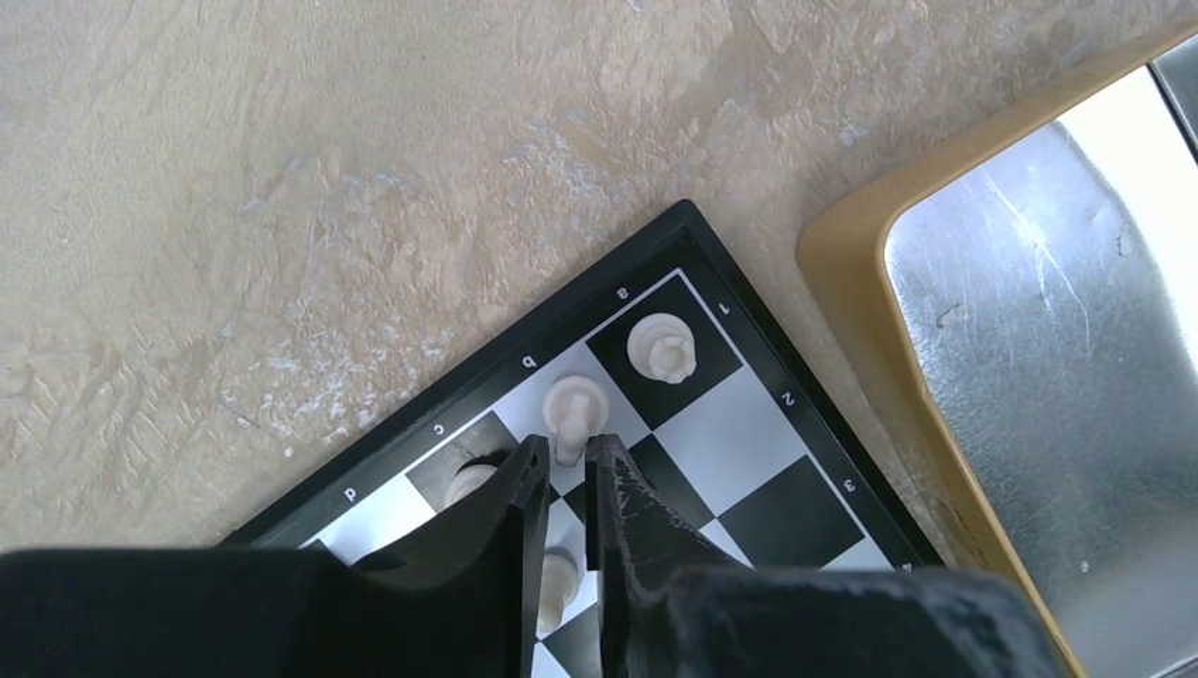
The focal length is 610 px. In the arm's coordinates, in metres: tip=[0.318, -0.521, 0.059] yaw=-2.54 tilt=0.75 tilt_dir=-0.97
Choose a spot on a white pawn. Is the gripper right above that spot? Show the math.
White pawn: at (575, 408)
Spot straight below the gripper: (579, 432)
Error right in the picture ≈ -0.002 m
Error up in the picture ≈ 0.006 m
Picture right, in the arm's axes = (cos(yaw), sin(yaw)) = (cos(-2.54), sin(-2.54)) = (-0.824, -0.566)
Picture up, in the arm's axes = (-sin(yaw), cos(yaw)) = (0.566, -0.824)
Move = error right × picture right + error up × picture up = -0.002 × (-0.824, -0.566) + 0.006 × (0.566, -0.824) = (0.005, -0.004) m
Goal = tip + move = (0.318, -0.521) + (0.005, -0.004) = (0.323, -0.525) m
Length of the move = √(0.005² + (-0.004)²) = 0.006 m
Lined up (within 0.02 m)? 0.006 < 0.02, so yes
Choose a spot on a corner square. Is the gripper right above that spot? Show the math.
Corner square: at (659, 399)
Spot straight below the gripper: (579, 432)
Error right in the picture ≈ 0.021 m
Error up in the picture ≈ 0.008 m
Picture right, in the arm's axes = (cos(yaw), sin(yaw)) = (cos(-2.54), sin(-2.54)) = (-0.824, -0.566)
Picture up, in the arm's axes = (-sin(yaw), cos(yaw)) = (0.566, -0.824)
Move = error right × picture right + error up × picture up = 0.021 × (-0.824, -0.566) + 0.008 × (0.566, -0.824) = (-0.013, -0.018) m
Goal = tip + move = (0.318, -0.521) + (-0.013, -0.018) = (0.305, -0.539) m
Length of the move = √((-0.013)² + (-0.018)²) = 0.022 m
Lined up (within 0.02 m)? 0.022 ≥ 0.02, so no
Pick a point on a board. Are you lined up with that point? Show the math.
Board: at (742, 444)
Spot straight below the gripper: (579, 432)
Error right in the picture ≈ 0.045 m
Error up in the picture ≈ -0.005 m
Picture right, in the arm's axes = (cos(yaw), sin(yaw)) = (cos(-2.54), sin(-2.54)) = (-0.824, -0.566)
Picture up, in the arm's axes = (-sin(yaw), cos(yaw)) = (0.566, -0.824)
Move = error right × picture right + error up × picture up = 0.045 × (-0.824, -0.566) + (-0.005) × (0.566, -0.824) = (-0.040, -0.021) m
Goal = tip + move = (0.318, -0.521) + (-0.040, -0.021) = (0.278, -0.542) m
Length of the move = √((-0.040)² + (-0.021)²) = 0.045 m
Lined up (within 0.02 m)? 0.045 ≥ 0.02, so no
